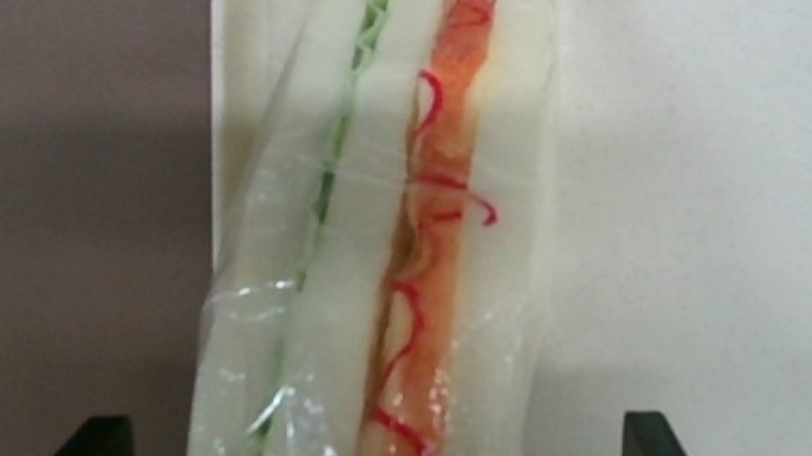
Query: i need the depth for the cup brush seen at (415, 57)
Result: Cup brush not visible.
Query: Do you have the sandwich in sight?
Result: Yes.
